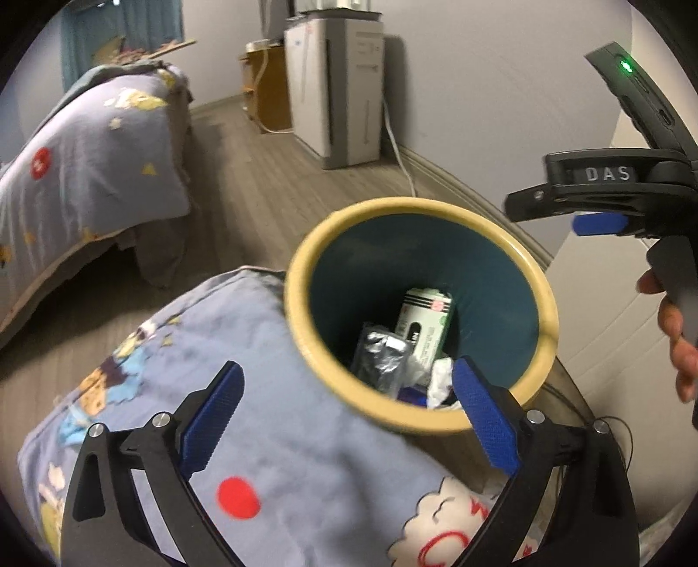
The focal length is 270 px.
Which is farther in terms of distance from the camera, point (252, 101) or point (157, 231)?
point (252, 101)

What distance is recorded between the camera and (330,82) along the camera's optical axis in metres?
0.663

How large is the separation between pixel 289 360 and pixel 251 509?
127mm

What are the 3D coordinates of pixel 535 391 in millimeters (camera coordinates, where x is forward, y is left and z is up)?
(157, -140, -78)

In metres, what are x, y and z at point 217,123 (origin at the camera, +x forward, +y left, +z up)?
(1.553, 0.985, 1.229)

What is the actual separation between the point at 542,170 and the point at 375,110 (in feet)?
2.002

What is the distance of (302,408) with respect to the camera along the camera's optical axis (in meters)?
0.182

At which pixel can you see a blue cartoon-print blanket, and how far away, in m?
(261, 436), 0.169 m

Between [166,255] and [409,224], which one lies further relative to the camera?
[166,255]

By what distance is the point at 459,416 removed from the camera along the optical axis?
152 mm

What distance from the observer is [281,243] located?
0.658m

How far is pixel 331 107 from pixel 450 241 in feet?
2.284

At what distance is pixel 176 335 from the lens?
0.217 metres

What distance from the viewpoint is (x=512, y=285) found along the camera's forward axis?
268 millimetres

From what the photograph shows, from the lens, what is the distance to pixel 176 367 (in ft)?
0.650

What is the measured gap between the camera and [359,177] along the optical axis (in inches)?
34.31

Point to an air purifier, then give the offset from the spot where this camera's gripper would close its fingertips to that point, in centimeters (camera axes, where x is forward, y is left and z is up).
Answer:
(336, 87), offset (55.2, 4.3, 67.4)

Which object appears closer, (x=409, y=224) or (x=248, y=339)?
(x=248, y=339)

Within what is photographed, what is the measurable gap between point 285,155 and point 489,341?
1.048 meters
